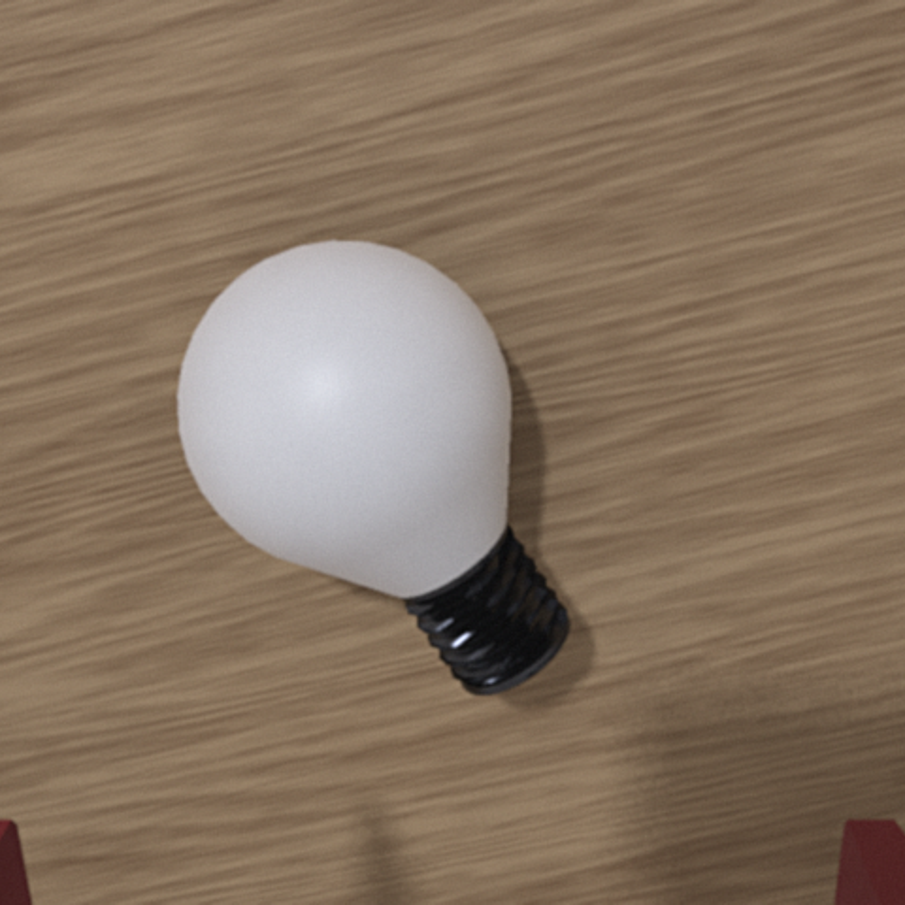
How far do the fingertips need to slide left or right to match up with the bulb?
Left: 1.4 centimetres
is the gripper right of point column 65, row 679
Yep
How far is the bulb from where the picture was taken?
21.4 centimetres
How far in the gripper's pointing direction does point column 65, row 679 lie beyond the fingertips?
13.0 centimetres
